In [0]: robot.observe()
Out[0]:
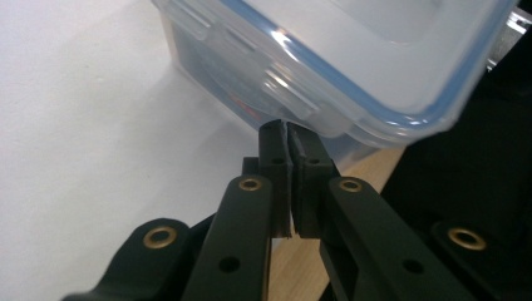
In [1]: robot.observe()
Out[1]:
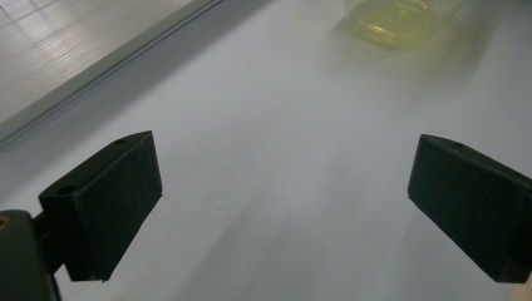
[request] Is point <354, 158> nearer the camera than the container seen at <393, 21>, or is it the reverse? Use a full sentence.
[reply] Looking at point <354, 158> and the container seen at <393, 21>, what sits nearer the lens is point <354, 158>.
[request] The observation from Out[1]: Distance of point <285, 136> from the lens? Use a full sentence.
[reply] The image puts point <285, 136> at a depth of 16.7 centimeters.
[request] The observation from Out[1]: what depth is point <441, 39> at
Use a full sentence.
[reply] Point <441, 39> is at a depth of 20.7 centimeters.
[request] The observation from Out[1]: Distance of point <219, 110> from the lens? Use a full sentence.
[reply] The camera sees point <219, 110> at a depth of 18.2 centimeters.
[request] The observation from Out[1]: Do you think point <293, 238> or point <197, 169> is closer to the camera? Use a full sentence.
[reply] Comparing point <293, 238> and point <197, 169>, the smaller distance from the camera belongs to point <293, 238>.
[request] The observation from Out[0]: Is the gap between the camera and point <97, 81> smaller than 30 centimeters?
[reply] Yes
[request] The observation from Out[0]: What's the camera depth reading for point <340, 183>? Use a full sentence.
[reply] In camera coordinates, point <340, 183> has a depth of 7.8 centimeters.
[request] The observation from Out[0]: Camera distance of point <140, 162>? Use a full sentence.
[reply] The camera is separated from point <140, 162> by 12.6 centimeters.
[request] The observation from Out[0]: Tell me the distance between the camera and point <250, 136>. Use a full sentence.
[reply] By my estimate, point <250, 136> is 14.1 centimeters from the camera.
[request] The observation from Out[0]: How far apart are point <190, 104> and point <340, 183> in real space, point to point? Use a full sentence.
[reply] The 3D distance between point <190, 104> and point <340, 183> comes to 9.5 centimeters.
